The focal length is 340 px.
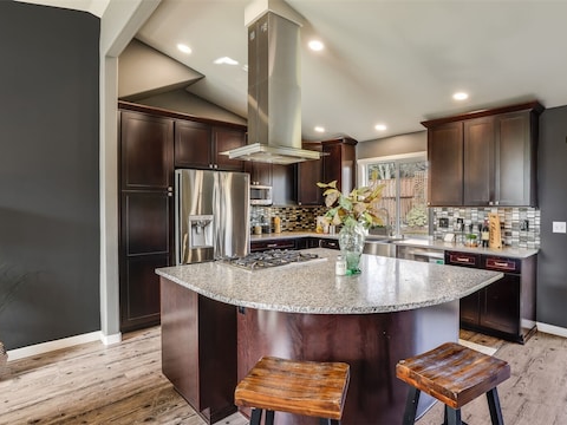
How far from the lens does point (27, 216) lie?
334cm

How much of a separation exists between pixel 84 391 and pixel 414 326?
8.00 feet

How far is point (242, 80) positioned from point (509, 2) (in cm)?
304

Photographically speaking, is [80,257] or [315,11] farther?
[80,257]

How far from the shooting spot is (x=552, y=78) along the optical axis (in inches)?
111

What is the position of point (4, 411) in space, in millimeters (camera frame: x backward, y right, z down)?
(-2489, -1842, 1327)

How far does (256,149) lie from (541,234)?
10.2 feet

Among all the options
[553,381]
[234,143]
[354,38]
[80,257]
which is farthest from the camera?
[234,143]

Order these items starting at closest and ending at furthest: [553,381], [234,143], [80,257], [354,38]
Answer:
[553,381] < [354,38] < [80,257] < [234,143]

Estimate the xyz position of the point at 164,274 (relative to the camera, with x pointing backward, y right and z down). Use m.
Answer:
(-2.37, -0.78, 0.41)

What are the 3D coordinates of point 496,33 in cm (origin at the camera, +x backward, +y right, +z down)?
(-247, 166, -139)

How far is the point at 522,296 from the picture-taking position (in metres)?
3.11

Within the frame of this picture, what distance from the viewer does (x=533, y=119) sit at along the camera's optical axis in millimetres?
3260

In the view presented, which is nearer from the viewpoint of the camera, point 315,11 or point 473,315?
point 315,11

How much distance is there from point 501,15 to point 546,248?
2.39 metres

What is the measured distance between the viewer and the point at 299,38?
2.98 m

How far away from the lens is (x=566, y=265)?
3181 mm

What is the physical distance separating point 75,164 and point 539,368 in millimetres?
4570

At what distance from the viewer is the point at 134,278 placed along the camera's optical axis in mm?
3860

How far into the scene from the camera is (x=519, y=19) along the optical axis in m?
2.29

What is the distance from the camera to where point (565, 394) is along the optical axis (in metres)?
2.21

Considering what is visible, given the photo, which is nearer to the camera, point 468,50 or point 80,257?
point 468,50

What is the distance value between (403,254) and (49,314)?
3.70m
